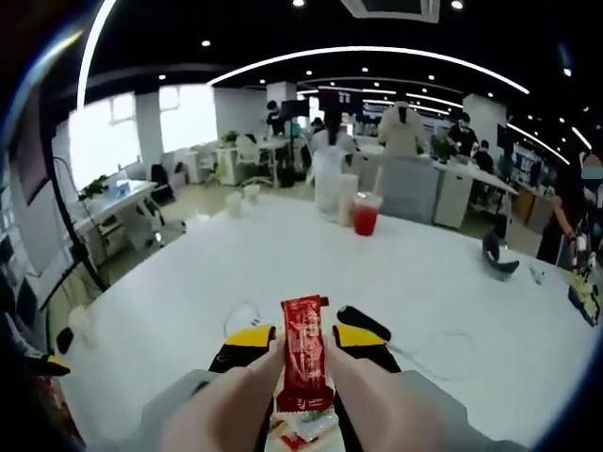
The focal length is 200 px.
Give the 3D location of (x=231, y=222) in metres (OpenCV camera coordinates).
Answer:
(-0.285, -0.043, 0.738)

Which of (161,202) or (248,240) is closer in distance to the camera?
(248,240)

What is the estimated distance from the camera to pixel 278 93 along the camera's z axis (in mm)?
4886

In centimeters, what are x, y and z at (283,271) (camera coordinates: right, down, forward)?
(-5.5, 9.6, 49.9)

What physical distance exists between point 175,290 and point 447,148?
119.52 inches

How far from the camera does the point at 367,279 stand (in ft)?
1.521

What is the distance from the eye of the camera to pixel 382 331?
0.319 m

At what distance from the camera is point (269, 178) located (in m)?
3.615

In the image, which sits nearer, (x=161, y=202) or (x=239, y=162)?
(x=161, y=202)

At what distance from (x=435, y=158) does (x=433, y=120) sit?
3633 mm

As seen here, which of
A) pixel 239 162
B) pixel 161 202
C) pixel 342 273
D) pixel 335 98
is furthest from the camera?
pixel 239 162

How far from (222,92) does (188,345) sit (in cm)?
617.0

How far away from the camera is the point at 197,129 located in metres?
4.130

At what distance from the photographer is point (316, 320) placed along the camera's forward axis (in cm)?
12.3

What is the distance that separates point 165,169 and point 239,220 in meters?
1.787

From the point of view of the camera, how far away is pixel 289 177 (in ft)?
11.294

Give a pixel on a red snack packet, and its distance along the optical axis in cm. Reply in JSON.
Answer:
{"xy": [304, 363], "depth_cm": 10.3}

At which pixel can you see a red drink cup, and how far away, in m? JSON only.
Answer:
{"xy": [365, 218], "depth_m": 0.601}

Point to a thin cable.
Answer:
[416, 362]

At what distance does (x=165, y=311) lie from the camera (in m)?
0.368
